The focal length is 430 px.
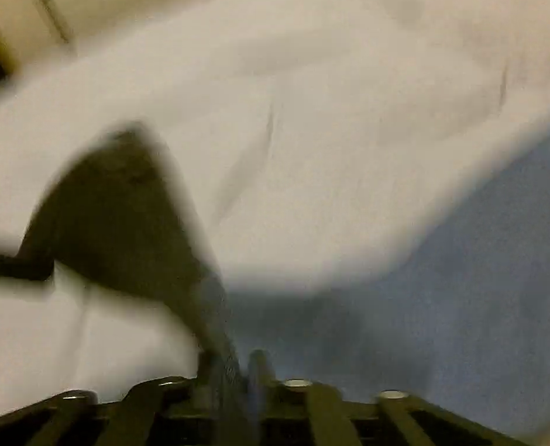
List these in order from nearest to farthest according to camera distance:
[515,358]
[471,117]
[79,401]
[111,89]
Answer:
[79,401] → [515,358] → [471,117] → [111,89]

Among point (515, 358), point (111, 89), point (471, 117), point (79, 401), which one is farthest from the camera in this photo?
point (111, 89)

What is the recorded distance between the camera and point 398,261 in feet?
1.138

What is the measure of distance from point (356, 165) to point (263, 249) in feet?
0.438

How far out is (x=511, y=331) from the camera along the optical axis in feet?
0.941

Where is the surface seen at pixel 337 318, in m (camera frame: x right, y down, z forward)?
(0.050, 0.074, 0.338)

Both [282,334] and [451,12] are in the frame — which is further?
[451,12]

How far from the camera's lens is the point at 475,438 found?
70 mm

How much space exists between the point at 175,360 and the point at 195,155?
0.287m

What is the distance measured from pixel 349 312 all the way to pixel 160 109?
0.464 metres

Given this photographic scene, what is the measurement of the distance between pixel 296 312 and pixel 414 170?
183 millimetres

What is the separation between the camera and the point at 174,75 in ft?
2.317

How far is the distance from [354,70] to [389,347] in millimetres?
401

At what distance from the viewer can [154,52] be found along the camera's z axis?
795 millimetres

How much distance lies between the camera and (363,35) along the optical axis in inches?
24.40

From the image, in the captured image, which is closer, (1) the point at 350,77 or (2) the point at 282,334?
(2) the point at 282,334

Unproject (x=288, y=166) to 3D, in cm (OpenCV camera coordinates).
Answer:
(1.5, -6.3, 48.5)

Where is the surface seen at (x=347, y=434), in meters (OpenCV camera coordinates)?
(0.014, 0.038, 0.073)

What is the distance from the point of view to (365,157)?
455 mm

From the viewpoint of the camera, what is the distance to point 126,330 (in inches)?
15.47

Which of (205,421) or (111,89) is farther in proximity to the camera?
(111,89)

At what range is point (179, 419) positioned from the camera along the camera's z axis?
0.084 meters

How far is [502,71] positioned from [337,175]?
27.5 centimetres
